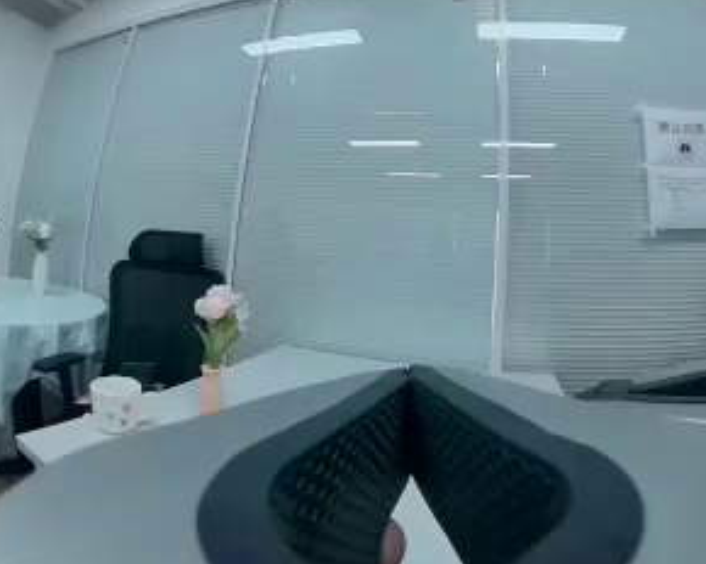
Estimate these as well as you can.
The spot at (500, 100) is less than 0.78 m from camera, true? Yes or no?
No.

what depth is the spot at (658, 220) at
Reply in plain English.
1.04 m.

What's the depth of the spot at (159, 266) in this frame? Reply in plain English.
Around 1.63 m.

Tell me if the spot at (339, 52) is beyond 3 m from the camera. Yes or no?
No.

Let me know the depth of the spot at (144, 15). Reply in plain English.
Maybe 1.83 m.

